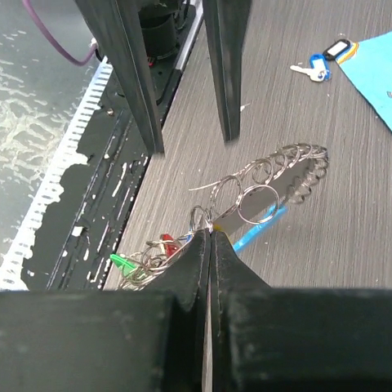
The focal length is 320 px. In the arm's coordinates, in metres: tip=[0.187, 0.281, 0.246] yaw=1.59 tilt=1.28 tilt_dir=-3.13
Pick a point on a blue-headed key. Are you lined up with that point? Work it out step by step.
Blue-headed key: pixel (314, 69)
Going straight down, the gripper lands at: (211, 296)
Gap right in the image ≈ 0.151 m
Gap up in the image ≈ 0.323 m
Image right, in the arm's axes = (cos(yaw), sin(yaw)) = (cos(1.59), sin(1.59)) = (-0.019, 1.000)
Image up, in the arm's axes = (-sin(yaw), cos(yaw)) = (-1.000, -0.019)
Move = gap right * image right + gap up * image up = 0.151 * (-0.019, 1.000) + 0.323 * (-1.000, -0.019) = (-0.326, 0.145) m
Goal = tip + move = (0.187, 0.281) + (-0.326, 0.145) = (-0.139, 0.426) m
Length of the move = sqrt((-0.326)^2 + 0.145^2) = 0.357 m
Lined up (within 0.02 m)? 0.357 >= 0.02, so no
